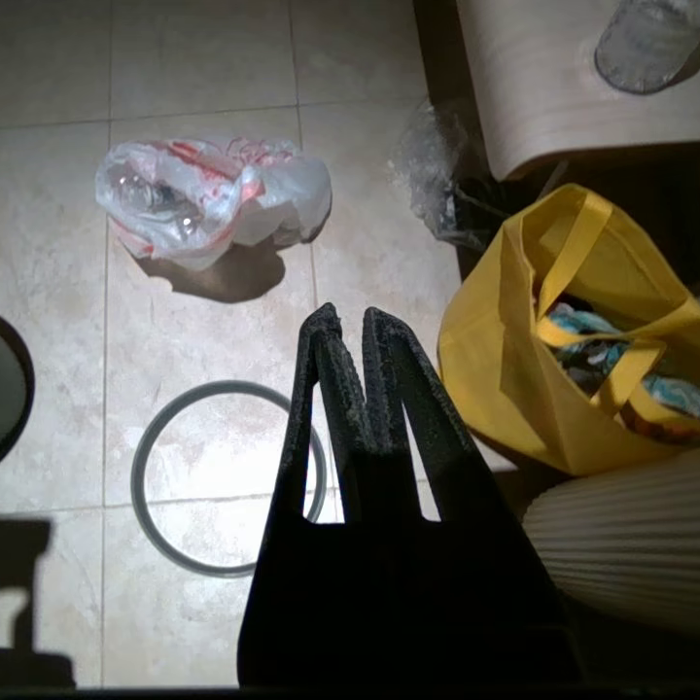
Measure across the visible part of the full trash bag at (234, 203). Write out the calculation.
True size ≈ 32.7 cm
Edge pixels: (101, 206), (332, 202)
Size in the image = √((332 − 101)² + (206 − 202)²) = 231 px
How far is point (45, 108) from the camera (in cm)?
102.3
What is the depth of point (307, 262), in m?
0.930
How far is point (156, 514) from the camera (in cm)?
81.9
